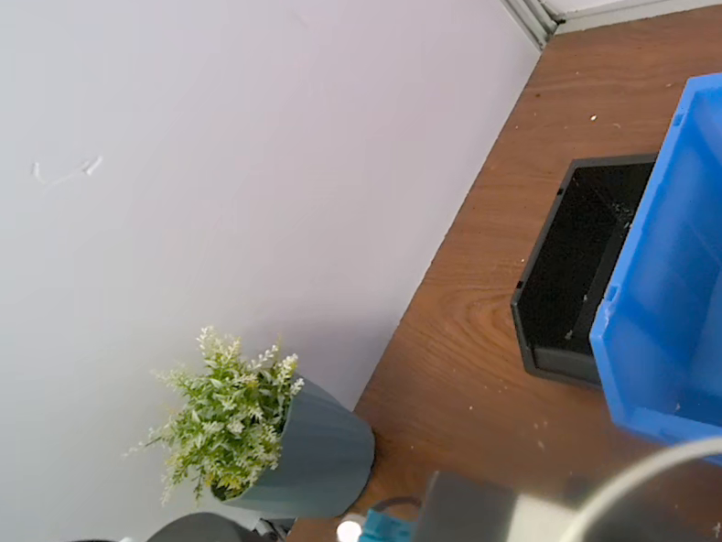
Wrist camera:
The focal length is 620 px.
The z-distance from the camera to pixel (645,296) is 0.41 m.
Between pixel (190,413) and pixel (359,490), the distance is 0.19 m.
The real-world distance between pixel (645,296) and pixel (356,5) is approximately 0.49 m.
